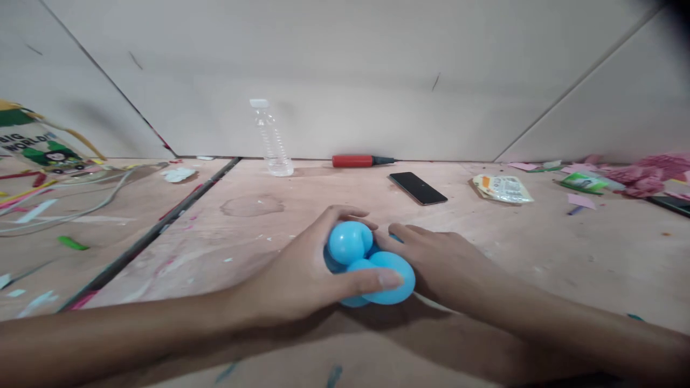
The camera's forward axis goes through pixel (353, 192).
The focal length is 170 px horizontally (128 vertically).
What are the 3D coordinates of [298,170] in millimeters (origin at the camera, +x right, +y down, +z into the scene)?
(-163, -85, 516)

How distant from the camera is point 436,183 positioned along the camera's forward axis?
1.621 ft

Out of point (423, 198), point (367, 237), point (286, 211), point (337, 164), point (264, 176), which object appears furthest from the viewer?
point (337, 164)

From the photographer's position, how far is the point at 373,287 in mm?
119

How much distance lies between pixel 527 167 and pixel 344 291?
0.884m

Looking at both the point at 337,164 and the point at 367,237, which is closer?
the point at 367,237

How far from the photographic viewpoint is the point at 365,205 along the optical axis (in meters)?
0.385

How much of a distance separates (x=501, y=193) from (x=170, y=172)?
865mm

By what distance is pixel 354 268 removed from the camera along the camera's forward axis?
6.20 inches

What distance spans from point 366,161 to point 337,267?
43.5 centimetres

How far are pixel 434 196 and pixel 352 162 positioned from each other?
10.33 inches

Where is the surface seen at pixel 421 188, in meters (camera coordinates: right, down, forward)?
(0.177, -0.012, 0.455)

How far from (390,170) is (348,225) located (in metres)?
0.398

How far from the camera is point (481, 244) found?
314mm

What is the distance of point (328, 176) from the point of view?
48.4 centimetres

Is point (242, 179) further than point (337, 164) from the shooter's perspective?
No

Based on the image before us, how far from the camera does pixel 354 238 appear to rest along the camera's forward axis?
6.71 inches

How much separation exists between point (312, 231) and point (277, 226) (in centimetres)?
18.3

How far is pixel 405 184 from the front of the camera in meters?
0.466

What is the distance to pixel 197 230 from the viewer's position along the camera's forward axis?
0.988 ft

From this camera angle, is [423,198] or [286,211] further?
[423,198]

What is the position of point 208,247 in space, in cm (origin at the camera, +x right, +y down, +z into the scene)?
(-22.8, 11.6, 27.4)

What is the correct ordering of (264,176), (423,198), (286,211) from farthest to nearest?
(264,176) > (423,198) > (286,211)
